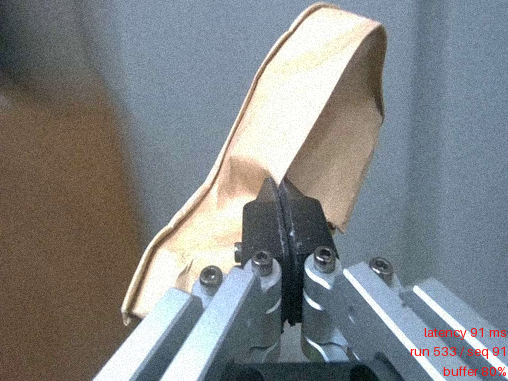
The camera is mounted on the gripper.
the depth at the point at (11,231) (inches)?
I'd estimate 15.0 inches.
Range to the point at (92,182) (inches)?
I'd estimate 19.0 inches.
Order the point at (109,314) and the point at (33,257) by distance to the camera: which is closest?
The point at (33,257).
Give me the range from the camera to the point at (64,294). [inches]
17.9 inches, roughly.
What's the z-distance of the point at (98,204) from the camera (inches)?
19.6 inches, roughly.
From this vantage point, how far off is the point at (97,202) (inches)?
About 19.5 inches.
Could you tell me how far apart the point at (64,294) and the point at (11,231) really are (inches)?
About 4.8 inches.
